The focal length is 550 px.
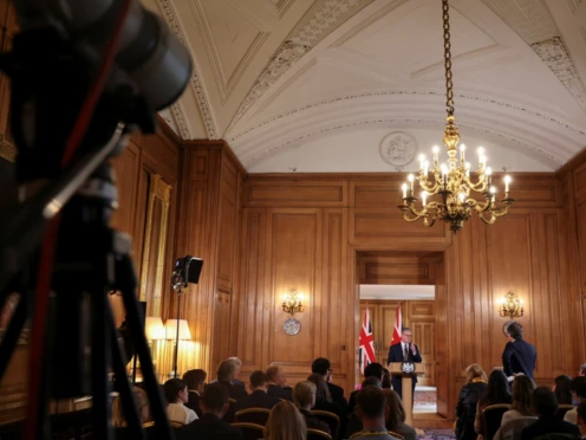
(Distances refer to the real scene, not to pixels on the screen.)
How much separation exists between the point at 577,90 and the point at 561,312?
3.67 meters

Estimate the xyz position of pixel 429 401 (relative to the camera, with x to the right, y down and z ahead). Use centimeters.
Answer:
(332, 441, 1309)

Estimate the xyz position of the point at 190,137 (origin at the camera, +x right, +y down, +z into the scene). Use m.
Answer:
(-1.59, -1.28, 8.62)

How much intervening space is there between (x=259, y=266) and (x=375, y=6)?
4814 millimetres

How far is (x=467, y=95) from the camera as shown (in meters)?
8.36

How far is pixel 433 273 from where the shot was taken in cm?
1017

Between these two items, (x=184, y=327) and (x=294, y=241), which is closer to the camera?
(x=184, y=327)

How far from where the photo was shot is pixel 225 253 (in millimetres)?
8964

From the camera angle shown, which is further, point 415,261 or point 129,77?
point 415,261

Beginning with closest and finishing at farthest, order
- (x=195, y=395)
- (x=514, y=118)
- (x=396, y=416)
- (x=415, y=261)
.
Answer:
(x=396, y=416)
(x=195, y=395)
(x=514, y=118)
(x=415, y=261)

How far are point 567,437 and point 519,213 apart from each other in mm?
7006

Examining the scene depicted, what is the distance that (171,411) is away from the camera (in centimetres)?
396

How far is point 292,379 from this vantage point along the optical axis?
30.1ft

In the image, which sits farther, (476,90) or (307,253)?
(307,253)

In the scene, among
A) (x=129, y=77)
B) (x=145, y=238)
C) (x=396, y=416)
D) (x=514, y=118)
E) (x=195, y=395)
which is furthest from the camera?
(x=514, y=118)

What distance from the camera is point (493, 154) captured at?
9566 millimetres

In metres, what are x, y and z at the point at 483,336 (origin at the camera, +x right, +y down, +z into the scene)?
(3.19, 1.95, 8.99)

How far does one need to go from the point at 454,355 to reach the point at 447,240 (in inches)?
76.4

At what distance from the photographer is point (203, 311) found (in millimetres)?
7902

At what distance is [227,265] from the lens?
29.9 ft

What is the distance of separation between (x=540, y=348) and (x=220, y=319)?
5.27 meters

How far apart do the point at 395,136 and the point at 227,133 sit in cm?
310

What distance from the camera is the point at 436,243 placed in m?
9.43
